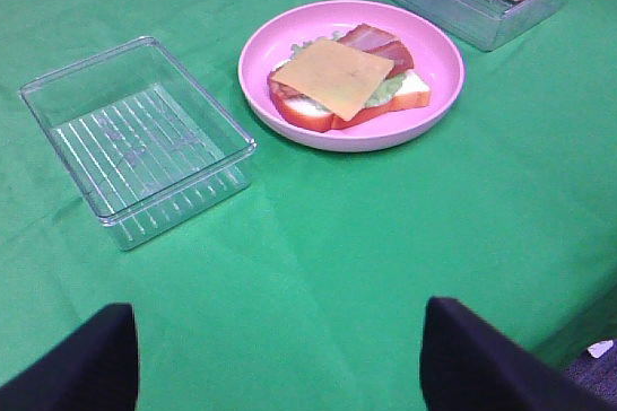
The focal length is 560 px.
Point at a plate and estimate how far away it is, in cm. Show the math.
Location: (435, 54)
Endpoints: (239, 76), (463, 76)
Size in the image = 463 − 239 = 224 px
True size ≈ 20.7 cm
Distance from the camera = focal length × true size ÷ size in the image = 560 × 20.7 ÷ 224 = 51.8 cm
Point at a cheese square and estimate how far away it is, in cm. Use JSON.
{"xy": [330, 71], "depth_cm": 51.7}
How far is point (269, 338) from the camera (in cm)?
38.3
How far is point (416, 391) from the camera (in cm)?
35.8
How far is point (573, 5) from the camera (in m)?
0.630
